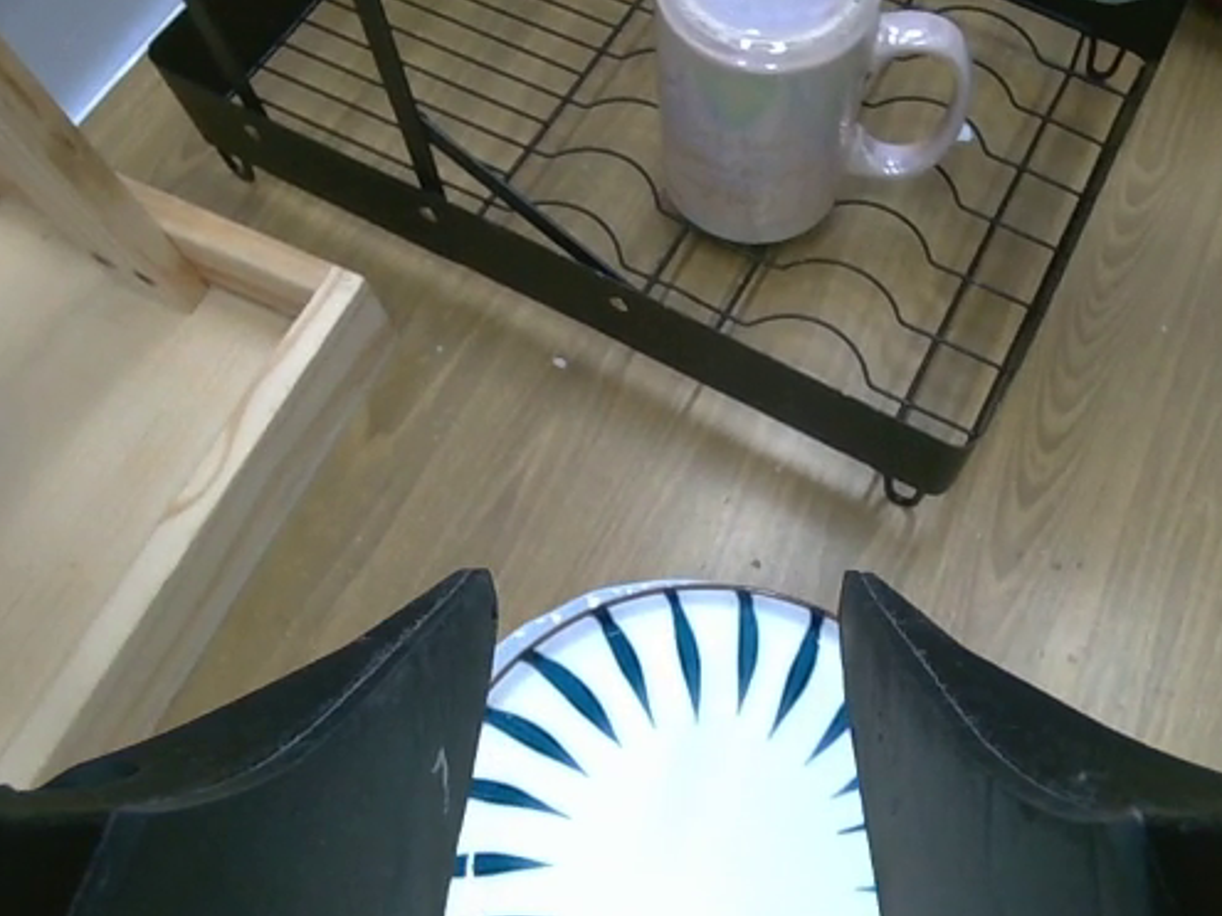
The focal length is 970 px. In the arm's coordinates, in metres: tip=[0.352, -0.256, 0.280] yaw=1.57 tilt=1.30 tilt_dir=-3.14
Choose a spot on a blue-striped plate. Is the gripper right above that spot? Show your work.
Blue-striped plate: at (665, 895)
Going straight down, the gripper lands at: (695, 773)
Error right in the image ≈ -0.010 m
Error up in the image ≈ -0.040 m
Image right, in the arm's axes = (cos(yaw), sin(yaw)) = (cos(1.57), sin(1.57)) = (0.001, 1.000)
Image up, in the arm's axes = (-sin(yaw), cos(yaw)) = (-1.000, 0.001)
Move = error right × image right + error up × image up = -0.010 × (0.001, 1.000) + (-0.040) × (-1.000, 0.001) = (0.040, -0.010) m
New position = tip + move = (0.352, -0.256) + (0.040, -0.010) = (0.392, -0.266) m
Length of the move = √(0.040² + (-0.010)²) = 0.041 m
Lined up (within 0.02 m)? 0.041 ≥ 0.02, so no
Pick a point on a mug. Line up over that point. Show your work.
Mug: at (776, 30)
Going straight down, the gripper lands at: (695, 773)
Error right in the image ≈ 0.030 m
Error up in the image ≈ 0.242 m
Image right, in the arm's axes = (cos(yaw), sin(yaw)) = (cos(1.57), sin(1.57)) = (0.001, 1.000)
Image up, in the arm's axes = (-sin(yaw), cos(yaw)) = (-1.000, 0.001)
Move = error right × image right + error up × image up = 0.030 × (0.001, 1.000) + 0.242 × (-1.000, 0.001) = (-0.242, 0.030) m
New position = tip + move = (0.352, -0.256) + (-0.242, 0.030) = (0.110, -0.226) m
Length of the move = √((-0.242)² + 0.030²) = 0.244 m
Already lined up (within 0.02 m)? 0.244 ≥ 0.02, so no
